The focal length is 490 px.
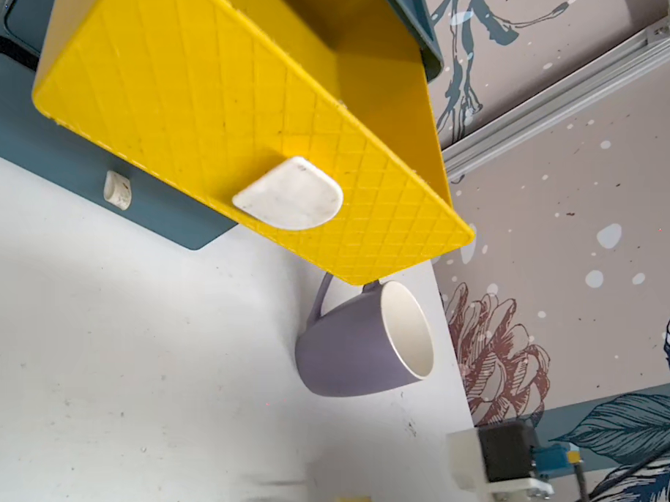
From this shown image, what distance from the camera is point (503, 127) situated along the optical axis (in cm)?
89.5

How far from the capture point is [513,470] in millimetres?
273

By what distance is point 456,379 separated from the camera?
2.435 feet

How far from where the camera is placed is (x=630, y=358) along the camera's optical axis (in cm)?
71.7

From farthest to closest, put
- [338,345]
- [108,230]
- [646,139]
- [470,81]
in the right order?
[470,81]
[646,139]
[338,345]
[108,230]

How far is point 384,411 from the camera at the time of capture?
0.55m

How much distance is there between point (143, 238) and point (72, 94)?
226 mm

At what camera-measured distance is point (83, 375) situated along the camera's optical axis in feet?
0.91

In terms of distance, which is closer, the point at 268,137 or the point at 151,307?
the point at 268,137

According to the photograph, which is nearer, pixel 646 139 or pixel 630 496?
pixel 630 496

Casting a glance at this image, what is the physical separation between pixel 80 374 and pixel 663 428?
0.70 m

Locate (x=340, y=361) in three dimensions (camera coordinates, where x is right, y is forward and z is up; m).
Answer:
(0.002, 0.417, -0.089)

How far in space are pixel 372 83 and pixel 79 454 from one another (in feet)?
0.89

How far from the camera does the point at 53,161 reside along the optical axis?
295 millimetres

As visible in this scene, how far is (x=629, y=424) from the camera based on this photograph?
2.283 feet

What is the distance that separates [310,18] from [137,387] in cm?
25.8

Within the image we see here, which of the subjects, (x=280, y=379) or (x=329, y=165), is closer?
(x=329, y=165)

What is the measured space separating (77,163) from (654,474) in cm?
74.2

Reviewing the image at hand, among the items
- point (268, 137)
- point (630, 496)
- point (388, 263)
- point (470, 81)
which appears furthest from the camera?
point (470, 81)

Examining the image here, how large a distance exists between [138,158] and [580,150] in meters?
0.80

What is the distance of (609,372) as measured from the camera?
28.58 inches

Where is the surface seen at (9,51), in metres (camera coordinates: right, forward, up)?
(-0.169, 0.241, 0.097)

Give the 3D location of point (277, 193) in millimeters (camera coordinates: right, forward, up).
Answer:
(-23, 187, 20)
